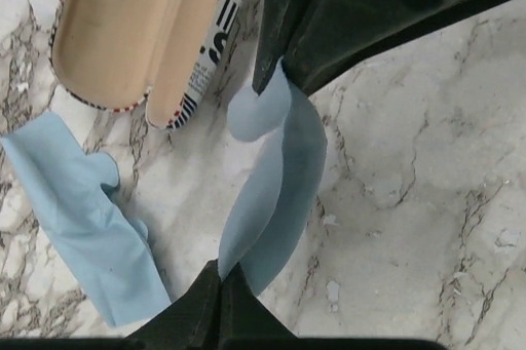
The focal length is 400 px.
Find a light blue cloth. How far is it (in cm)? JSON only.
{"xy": [101, 245], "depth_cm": 24.5}
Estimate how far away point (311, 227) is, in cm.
23.8
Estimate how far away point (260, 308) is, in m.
0.098
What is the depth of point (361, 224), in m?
0.232
